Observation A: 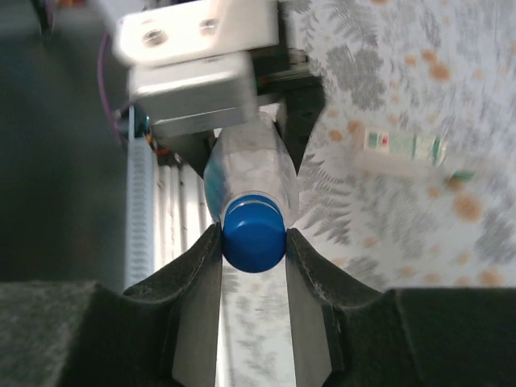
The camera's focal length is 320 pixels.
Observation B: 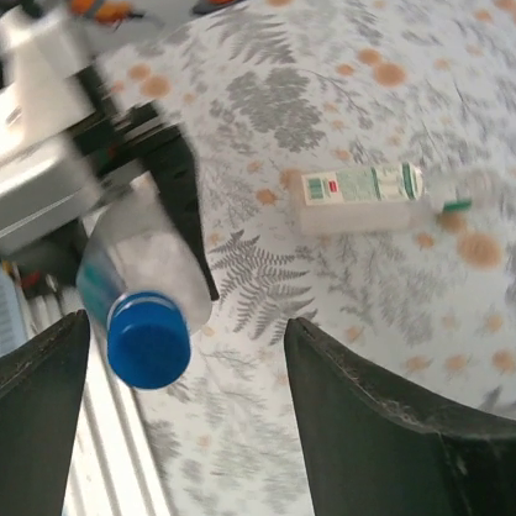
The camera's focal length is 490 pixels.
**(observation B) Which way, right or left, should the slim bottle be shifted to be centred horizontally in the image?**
Right.

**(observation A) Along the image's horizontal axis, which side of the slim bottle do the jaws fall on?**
Left.

